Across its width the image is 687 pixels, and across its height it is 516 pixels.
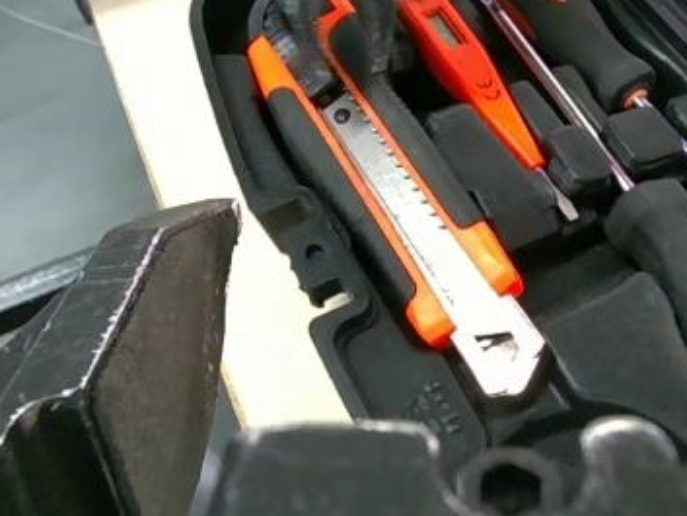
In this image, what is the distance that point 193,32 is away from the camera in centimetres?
24.1

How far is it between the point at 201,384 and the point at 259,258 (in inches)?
5.36

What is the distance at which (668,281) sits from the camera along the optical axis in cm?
18.9

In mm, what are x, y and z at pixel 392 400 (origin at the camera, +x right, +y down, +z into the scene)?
(12, 33, 181)

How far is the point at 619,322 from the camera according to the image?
184mm

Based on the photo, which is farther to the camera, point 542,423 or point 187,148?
point 187,148

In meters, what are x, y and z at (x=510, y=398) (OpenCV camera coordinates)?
(0.039, 0.032, 0.178)

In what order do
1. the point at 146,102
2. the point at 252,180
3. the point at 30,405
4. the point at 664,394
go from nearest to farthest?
1. the point at 30,405
2. the point at 664,394
3. the point at 252,180
4. the point at 146,102

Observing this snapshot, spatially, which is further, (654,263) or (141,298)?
(654,263)

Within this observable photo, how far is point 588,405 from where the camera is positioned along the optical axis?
0.579 ft

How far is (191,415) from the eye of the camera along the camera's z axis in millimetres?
82

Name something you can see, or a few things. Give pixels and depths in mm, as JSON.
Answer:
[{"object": "utility knife", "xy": [394, 197], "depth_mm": 206}]

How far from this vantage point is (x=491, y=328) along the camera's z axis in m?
0.184

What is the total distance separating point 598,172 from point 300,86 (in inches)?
3.53

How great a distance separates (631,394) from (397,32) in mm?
137

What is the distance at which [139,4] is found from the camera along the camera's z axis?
0.966ft

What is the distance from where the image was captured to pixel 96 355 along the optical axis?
64mm

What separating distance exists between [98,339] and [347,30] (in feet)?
0.611
